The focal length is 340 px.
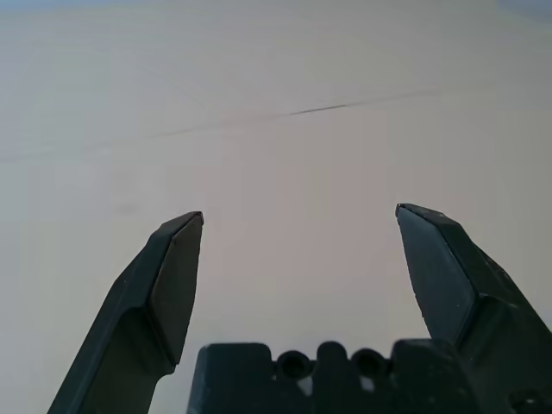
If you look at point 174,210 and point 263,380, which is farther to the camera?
point 174,210

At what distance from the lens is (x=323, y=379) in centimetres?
5.9

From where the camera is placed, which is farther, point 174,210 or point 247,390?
point 174,210

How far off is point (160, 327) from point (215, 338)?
0.145m

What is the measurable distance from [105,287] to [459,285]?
0.227 metres

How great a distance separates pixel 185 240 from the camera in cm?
10.7

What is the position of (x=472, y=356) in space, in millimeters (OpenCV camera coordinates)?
(45, 34, 77)

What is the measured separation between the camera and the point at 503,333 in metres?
0.069

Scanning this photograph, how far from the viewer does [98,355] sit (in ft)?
0.214

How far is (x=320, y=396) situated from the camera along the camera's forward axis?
0.184ft

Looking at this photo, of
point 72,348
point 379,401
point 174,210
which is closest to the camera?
point 379,401

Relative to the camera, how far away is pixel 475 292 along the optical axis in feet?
0.238

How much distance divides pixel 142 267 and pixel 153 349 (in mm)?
20

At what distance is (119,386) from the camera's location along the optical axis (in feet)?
0.231

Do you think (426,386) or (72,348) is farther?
(72,348)

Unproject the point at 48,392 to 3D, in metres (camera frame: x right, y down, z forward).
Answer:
(-0.124, 0.101, 0.185)

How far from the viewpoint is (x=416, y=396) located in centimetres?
5.5

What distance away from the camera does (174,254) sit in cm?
9.6

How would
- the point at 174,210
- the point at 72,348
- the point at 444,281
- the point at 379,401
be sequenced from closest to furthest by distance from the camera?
the point at 379,401 → the point at 444,281 → the point at 72,348 → the point at 174,210

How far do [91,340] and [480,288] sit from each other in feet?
0.268

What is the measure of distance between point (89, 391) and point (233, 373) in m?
0.026

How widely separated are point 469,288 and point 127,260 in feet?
0.778

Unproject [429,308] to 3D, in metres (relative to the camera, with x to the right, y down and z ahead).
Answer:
(0.043, 0.028, 0.095)
